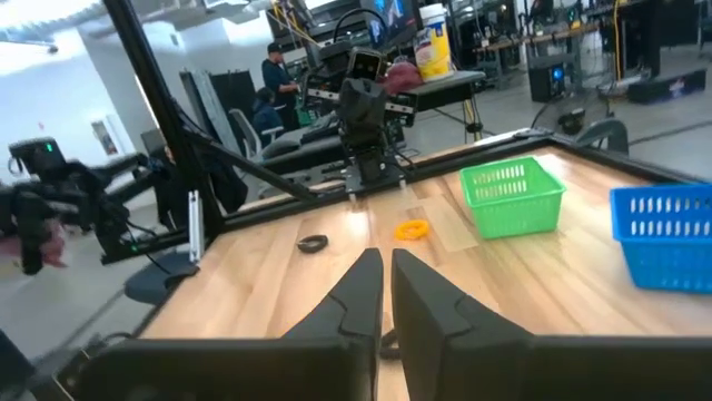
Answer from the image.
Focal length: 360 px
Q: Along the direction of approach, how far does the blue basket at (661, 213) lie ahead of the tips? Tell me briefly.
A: Around 9.6 in forward.
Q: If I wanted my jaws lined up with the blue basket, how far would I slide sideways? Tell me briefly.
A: Something like 12.1 in right.
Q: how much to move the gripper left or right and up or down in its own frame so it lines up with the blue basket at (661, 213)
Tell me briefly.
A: Shift 12.1 in right and 3.3 in down.
